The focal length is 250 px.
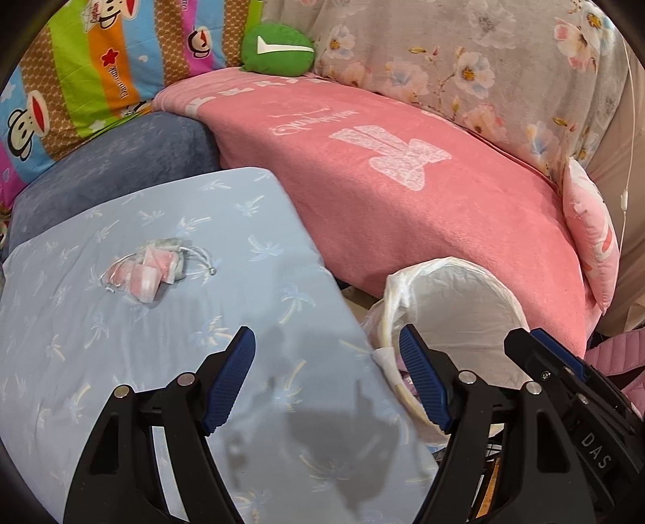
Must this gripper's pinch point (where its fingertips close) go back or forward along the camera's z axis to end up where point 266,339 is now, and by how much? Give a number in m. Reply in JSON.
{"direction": "forward", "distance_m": 0.105}

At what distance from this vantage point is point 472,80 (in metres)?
0.58

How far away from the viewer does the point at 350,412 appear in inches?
7.90

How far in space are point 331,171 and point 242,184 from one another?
153 mm

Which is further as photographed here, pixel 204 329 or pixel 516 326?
pixel 516 326

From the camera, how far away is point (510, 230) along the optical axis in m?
0.38

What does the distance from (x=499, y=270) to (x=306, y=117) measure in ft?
1.70

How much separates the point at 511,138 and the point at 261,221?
905 millimetres

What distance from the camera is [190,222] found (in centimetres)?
31.6

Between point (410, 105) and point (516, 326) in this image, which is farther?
point (410, 105)

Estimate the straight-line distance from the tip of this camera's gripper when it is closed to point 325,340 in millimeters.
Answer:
122

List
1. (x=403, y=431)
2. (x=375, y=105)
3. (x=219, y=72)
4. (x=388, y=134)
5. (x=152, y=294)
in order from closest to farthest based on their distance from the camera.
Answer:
(x=403, y=431) < (x=152, y=294) < (x=388, y=134) < (x=375, y=105) < (x=219, y=72)

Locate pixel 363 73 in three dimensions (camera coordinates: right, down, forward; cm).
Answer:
(15.4, -82.6, 83.5)

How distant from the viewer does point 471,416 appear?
0.181 ft

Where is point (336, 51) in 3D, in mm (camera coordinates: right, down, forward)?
(34, -924, 786)

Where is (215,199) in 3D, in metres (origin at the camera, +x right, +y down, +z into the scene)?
(-0.178, -0.102, 0.355)

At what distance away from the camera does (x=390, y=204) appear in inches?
14.85

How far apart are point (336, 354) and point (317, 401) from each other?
0.170 feet

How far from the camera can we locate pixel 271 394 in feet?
0.66

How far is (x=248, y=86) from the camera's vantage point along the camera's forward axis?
66.4cm

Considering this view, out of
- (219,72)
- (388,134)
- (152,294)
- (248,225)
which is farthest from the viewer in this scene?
(219,72)

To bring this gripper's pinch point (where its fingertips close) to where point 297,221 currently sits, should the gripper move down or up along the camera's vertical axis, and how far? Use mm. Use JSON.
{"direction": "up", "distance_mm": 96}

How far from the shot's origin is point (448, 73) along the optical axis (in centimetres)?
61.8

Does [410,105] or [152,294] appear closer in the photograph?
[152,294]

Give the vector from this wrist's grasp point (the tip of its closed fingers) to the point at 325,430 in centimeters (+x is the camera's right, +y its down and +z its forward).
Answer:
(-0.3, 11.6, 5.6)

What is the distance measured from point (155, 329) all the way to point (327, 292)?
0.20 meters
